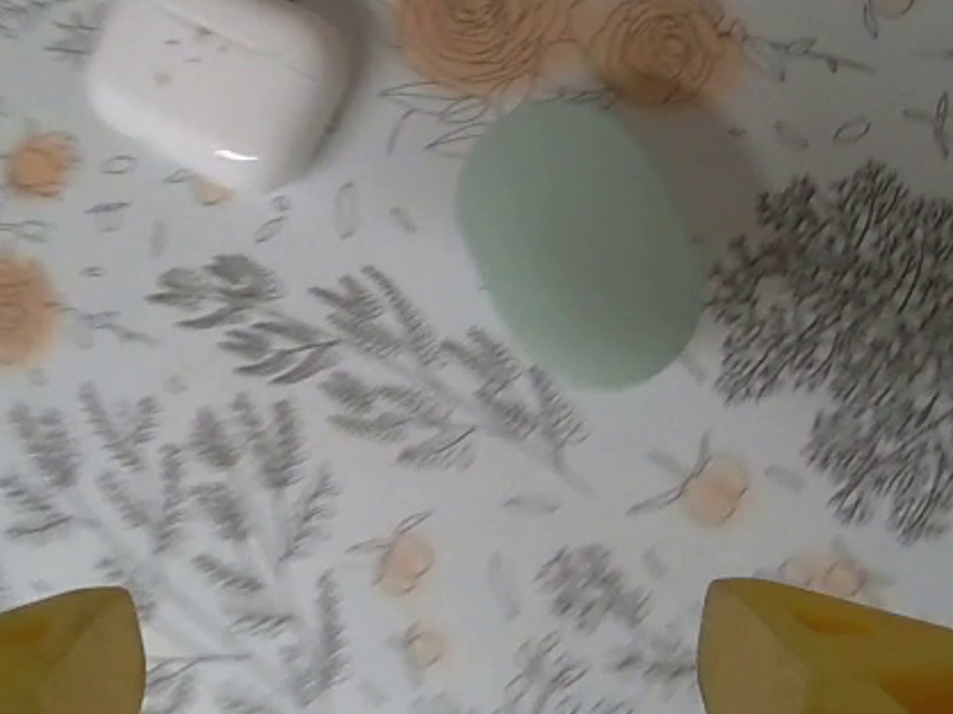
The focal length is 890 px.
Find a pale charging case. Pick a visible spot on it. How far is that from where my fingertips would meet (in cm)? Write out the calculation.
Where the fingertips would meet: pixel (421, 626), depth ~ 9.3 cm
Pale charging case: pixel (213, 71), depth ~ 19.7 cm
Forward = object depth - fingertip depth = 19.7 - 9.3 = 10.4 cm
Right of the fingertips ~ -4.5 cm
Down from the fingertips ~ -8.3 cm
Total distance = sqrt(forward**2 + right**2 + down**2) = sqrt(10.4**2 + (-4.5)**2 + (-8.3)**2) = 14.0 cm
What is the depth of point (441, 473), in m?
0.200
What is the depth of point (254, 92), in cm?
19.4
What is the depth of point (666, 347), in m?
0.169
